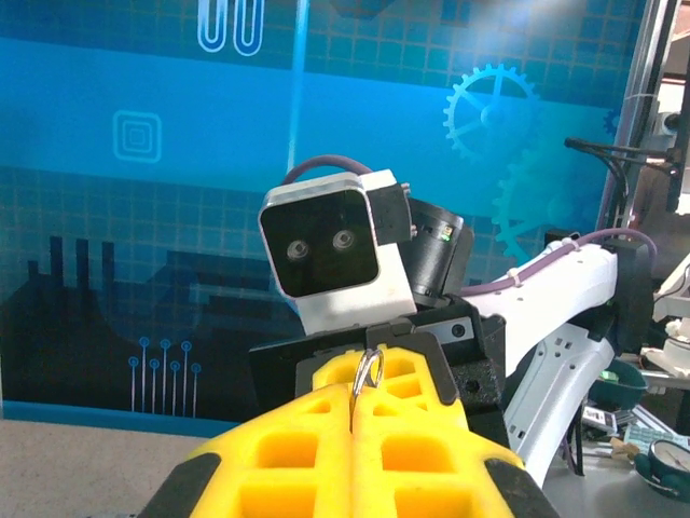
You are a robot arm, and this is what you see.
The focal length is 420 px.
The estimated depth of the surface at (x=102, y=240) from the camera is 0.688 m.
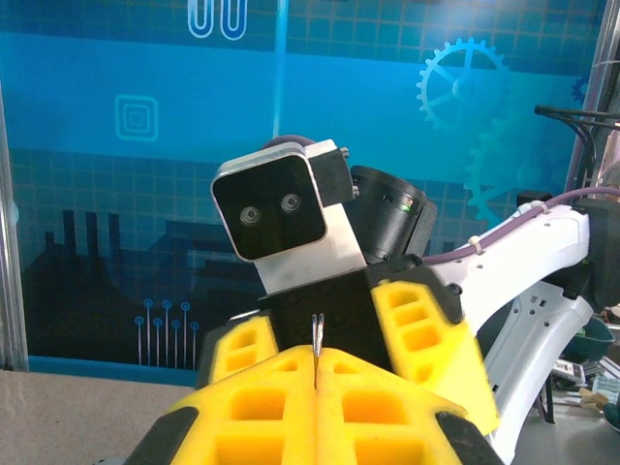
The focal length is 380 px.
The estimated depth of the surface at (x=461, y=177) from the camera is 0.655 m.
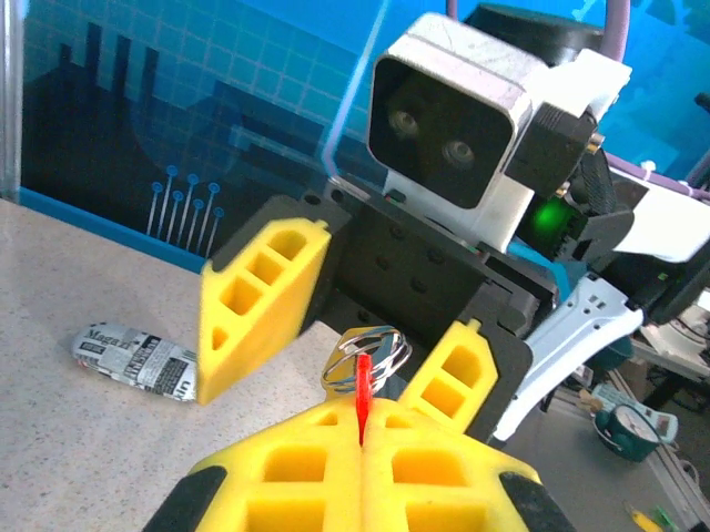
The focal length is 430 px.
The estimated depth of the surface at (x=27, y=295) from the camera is 0.548 m.
